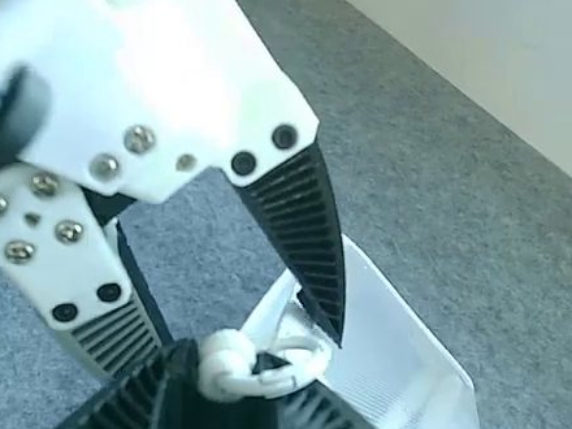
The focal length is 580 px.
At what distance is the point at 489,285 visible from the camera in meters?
0.42

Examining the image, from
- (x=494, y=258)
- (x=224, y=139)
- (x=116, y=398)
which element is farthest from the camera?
(x=494, y=258)

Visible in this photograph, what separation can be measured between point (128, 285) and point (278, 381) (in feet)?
0.14

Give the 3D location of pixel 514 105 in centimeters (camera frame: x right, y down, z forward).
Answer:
(21.8, -10.3, 58.2)

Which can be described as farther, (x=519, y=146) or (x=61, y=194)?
(x=519, y=146)

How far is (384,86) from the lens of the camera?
1.888ft

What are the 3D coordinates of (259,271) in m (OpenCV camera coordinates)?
(-0.017, 0.036, 0.370)

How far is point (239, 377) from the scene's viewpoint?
10.8 cm

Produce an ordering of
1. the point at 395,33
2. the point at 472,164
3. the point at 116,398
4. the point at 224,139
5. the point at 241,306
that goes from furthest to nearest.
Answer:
1. the point at 395,33
2. the point at 472,164
3. the point at 241,306
4. the point at 224,139
5. the point at 116,398

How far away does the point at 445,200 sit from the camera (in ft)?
1.55

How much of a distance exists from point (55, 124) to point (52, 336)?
230 mm

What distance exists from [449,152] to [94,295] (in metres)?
0.45

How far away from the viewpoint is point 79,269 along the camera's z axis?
118 mm

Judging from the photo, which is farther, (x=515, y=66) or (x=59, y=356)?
(x=515, y=66)

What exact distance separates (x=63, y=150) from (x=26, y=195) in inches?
0.45

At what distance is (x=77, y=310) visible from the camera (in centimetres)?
12.1

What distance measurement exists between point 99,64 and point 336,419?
0.241ft

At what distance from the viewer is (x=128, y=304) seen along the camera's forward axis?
0.13 m

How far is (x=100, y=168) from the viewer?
11.0 centimetres

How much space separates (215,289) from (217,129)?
23.6cm

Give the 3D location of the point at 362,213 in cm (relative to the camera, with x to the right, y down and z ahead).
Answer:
(5.6, 0.0, 43.5)

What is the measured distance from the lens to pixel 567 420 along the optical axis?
353 millimetres

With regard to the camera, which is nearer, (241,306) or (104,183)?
(104,183)
